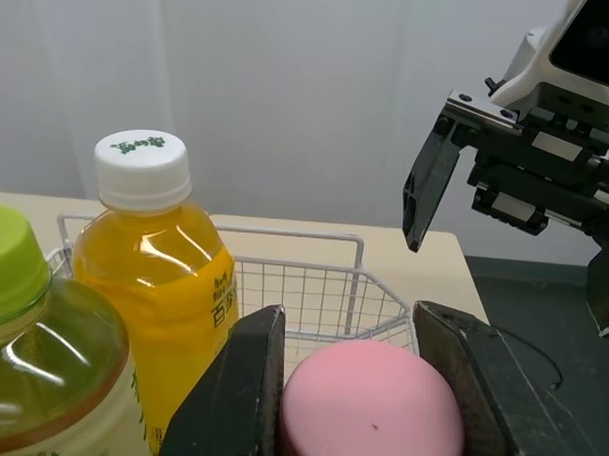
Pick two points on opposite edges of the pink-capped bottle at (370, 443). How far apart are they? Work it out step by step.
Real size: about 2.9 cm
Edges: (281, 443), (462, 443)
Size in pixels = 462 - 281 = 181 px
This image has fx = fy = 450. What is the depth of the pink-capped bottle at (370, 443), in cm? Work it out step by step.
Depth = focal length * real size / size in pixels = 450 * 2.9 / 181 = 7.2 cm
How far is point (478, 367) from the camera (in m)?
0.069
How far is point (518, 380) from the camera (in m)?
0.067
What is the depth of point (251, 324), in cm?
8.6
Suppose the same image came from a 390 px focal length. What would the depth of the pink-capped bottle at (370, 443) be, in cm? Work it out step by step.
Depth = focal length * real size / size in pixels = 390 * 2.9 / 181 = 6.2 cm
